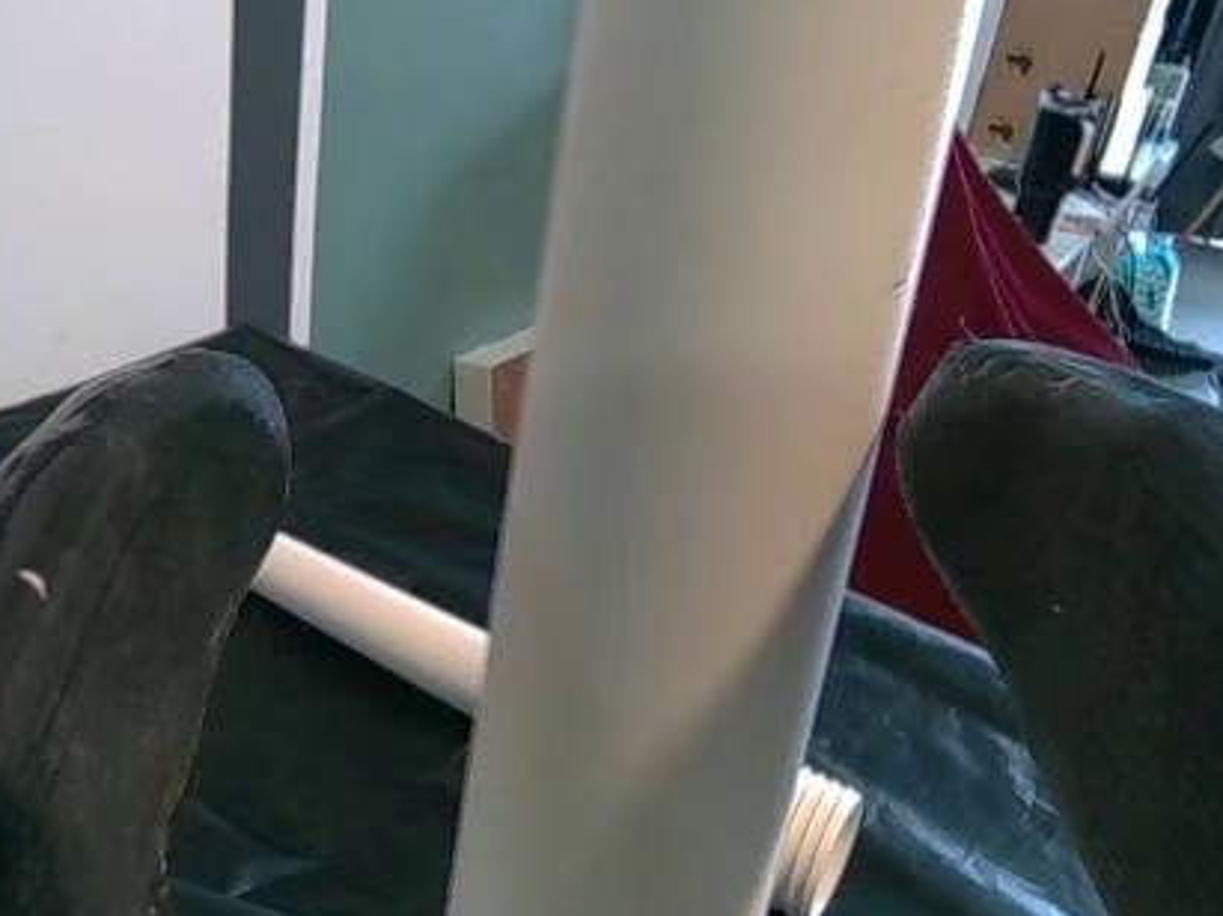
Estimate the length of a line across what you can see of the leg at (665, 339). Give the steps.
Real span ≈ 2.7 cm
Edge pixels: (537, 319), (890, 374)
Apparent span = √((890 - 537)² + (374 - 319)²) = 357 px
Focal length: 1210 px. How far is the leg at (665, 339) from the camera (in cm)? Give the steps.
Distance = focal length × real span / apparent span = 1210 × 2.7 / 357 = 9.2 cm
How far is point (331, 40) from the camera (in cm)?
98.7
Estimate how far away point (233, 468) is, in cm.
9.1
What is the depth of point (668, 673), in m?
0.09
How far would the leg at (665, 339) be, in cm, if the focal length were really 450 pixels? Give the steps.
Distance = focal length × real span / apparent span = 450 × 2.7 / 357 = 3.4 cm
